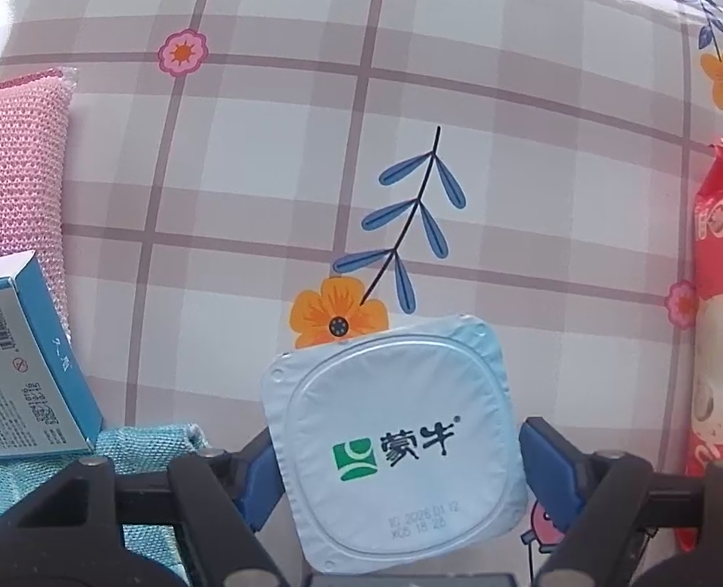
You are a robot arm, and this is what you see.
The point at x=308, y=369 is at a depth of 12.5 cm.
Along the camera's viewing axis, the point at x=692, y=178 is 20.4 cm out.
The point at x=68, y=148 is at a depth of 19.2 cm.
The point at x=303, y=277 is at a depth of 19.5 cm.
